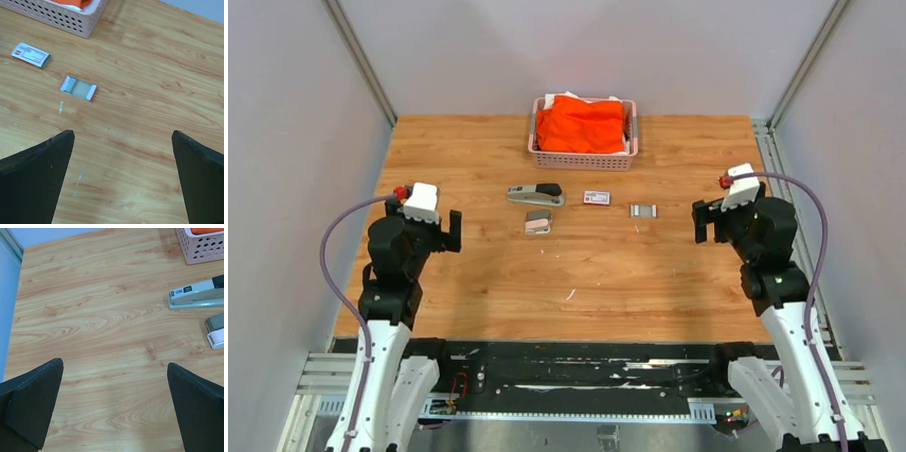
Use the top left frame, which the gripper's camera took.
* **camera range to the white box near <30, 54>:** 39 centimeters
* **the white box near <30, 54> lateral offset from jaws:** 21 centimeters to the left
